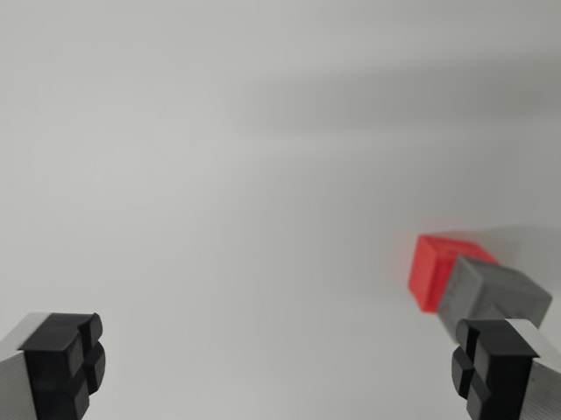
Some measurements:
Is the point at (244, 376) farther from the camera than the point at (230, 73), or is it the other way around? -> The point at (244, 376)
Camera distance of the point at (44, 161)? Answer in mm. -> 416 mm
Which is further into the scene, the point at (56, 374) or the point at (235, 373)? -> The point at (235, 373)
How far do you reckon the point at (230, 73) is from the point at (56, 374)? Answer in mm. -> 338 mm
